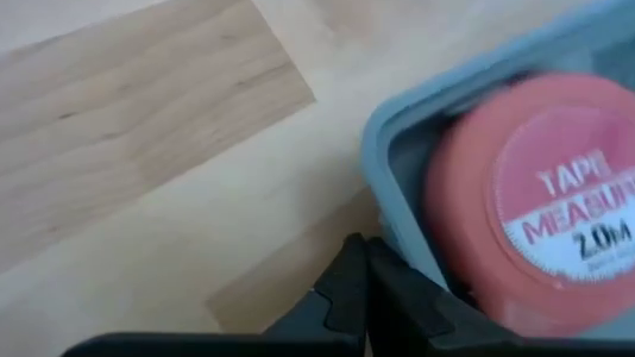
### Pixel (337, 49) or pixel (45, 118), which one's closer?
Pixel (45, 118).

### Of pixel (521, 11) and pixel (451, 195), which sits deeper in the scene?
Farther: pixel (521, 11)

### Give me the range from the camera to pixel (20, 119). Answer in centimetres. No need to be exact.
Pixel (20, 119) sits about 9cm away.

